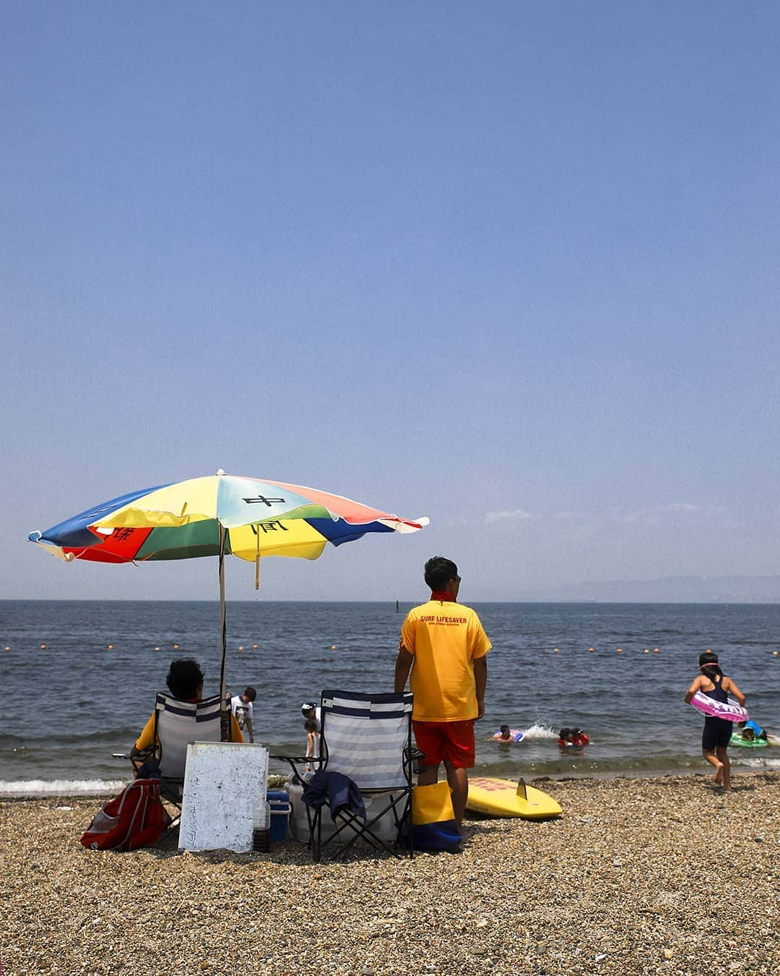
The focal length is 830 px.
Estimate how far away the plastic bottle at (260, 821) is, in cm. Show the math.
Opposite edges: (263, 796), (260, 853)
Real size ~ 39.3 cm
Size in the image = sqrt((263 - 260)**2 + (853 - 796)**2) = 57 px
Depth = focal length * real size / size in the image = 830 * 39.3 / 57 = 572.3 cm
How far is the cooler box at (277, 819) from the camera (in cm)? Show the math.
Opposite edges: (278, 789), (278, 843)
Real size ~ 40.3 cm
Size in the image = 843 - 789 = 54 px
Depth = focal length * real size / size in the image = 830 * 40.3 / 54 = 619.4 cm
